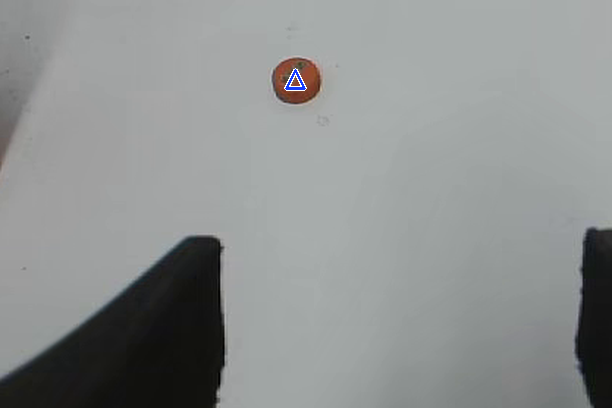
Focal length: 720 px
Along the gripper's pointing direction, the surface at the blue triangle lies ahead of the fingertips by 307 mm.
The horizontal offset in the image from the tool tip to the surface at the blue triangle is 60 mm left.
